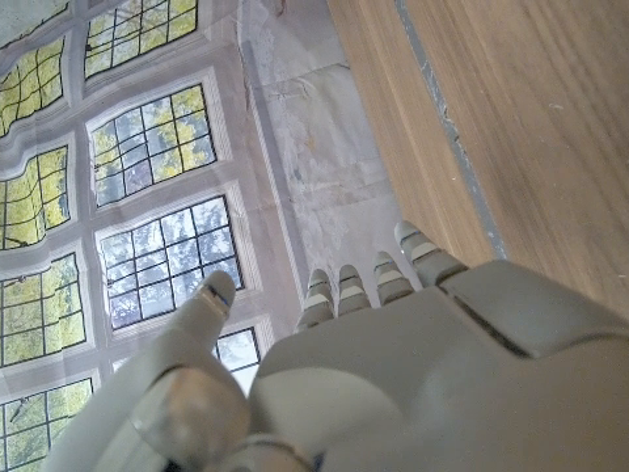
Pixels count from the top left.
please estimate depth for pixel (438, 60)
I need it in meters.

0.249 m

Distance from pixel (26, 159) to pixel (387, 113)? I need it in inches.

31.6 in

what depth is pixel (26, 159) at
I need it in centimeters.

66.9 cm

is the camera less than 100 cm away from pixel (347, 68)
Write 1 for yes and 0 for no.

1

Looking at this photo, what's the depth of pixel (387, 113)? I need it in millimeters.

425 mm

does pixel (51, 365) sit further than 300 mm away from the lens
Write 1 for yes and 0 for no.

1

